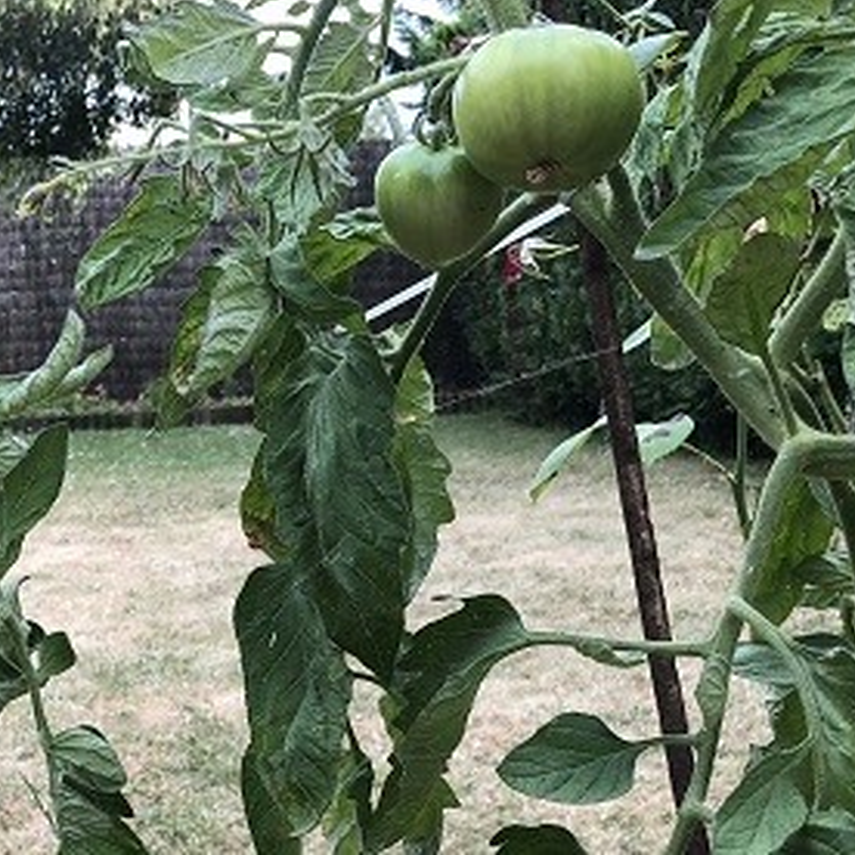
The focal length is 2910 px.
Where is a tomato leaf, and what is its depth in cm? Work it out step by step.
Position in the image: (339, 484)
Edge pixels: (305, 329), (382, 676)
Size in the image = √((382 - 305)² + (676 - 329)²) = 355 px
True size ≈ 14.5 cm
Distance from the camera = focal length · true size / size in the image = 2910 · 14.5 / 355 = 118.9 cm
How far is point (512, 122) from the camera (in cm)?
112.1
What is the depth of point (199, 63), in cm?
135.7
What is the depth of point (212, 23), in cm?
136.1
